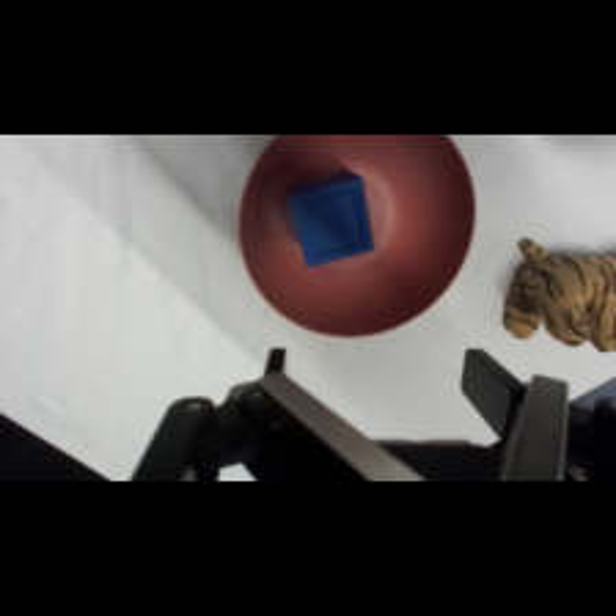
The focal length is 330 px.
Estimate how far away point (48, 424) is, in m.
0.389
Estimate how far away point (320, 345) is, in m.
0.354
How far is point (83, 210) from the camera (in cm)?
29.2
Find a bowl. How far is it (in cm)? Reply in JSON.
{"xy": [413, 262], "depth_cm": 29.6}
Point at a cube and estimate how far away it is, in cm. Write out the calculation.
Location: (331, 218)
Edge pixels: (322, 183), (342, 257)
Apparent span = √((342 − 322)² + (257 − 183)²) = 77 px
Actual span ≈ 6.3 cm
Distance from the camera = focal length × actual span / apparent span = 330 × 6.3 / 77 = 27.0 cm
